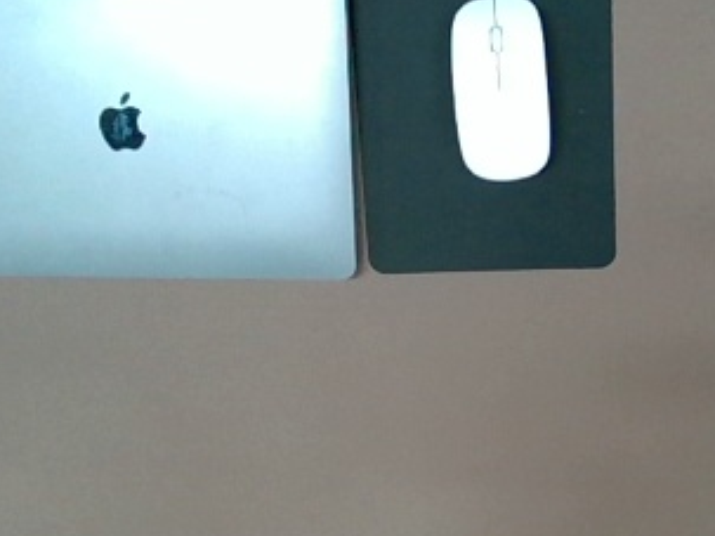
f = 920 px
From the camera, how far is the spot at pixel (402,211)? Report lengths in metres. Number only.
0.609
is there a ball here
no
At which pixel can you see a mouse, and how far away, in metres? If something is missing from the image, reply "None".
(503,83), 0.567m
